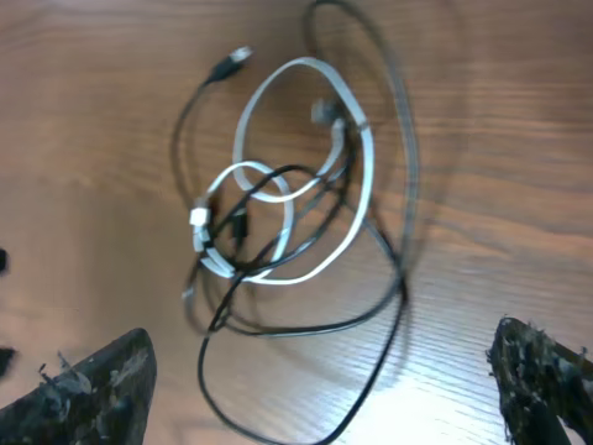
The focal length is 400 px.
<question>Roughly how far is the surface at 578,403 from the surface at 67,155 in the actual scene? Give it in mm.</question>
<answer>Looks like 593 mm.</answer>
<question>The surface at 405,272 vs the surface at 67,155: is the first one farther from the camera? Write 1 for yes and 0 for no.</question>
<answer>0</answer>
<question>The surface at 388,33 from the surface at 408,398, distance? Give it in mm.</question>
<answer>They're about 268 mm apart.</answer>
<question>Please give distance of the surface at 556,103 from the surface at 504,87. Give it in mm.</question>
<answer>Roughly 33 mm.</answer>
